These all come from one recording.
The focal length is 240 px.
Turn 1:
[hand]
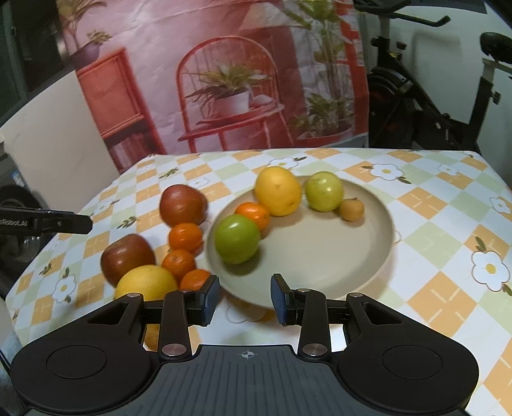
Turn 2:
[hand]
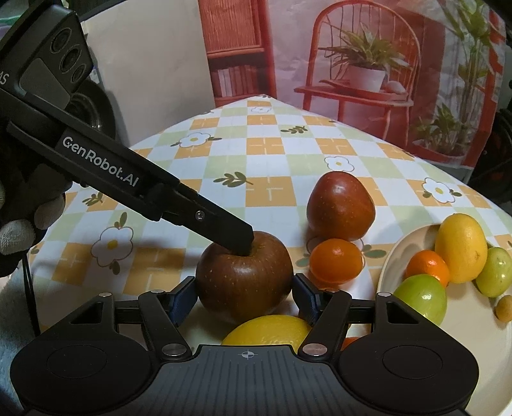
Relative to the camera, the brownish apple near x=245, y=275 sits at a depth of 118mm.
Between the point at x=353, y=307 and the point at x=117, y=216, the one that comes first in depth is the point at x=353, y=307.
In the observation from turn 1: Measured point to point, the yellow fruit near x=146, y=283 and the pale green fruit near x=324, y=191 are 205mm apart.
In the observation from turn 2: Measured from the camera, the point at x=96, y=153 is 70mm away.
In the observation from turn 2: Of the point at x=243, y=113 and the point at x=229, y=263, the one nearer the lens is the point at x=229, y=263.
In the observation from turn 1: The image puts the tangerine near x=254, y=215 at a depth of 257mm.
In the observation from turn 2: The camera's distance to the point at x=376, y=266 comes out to 189mm.
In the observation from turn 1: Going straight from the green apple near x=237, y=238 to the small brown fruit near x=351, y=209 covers 126mm.
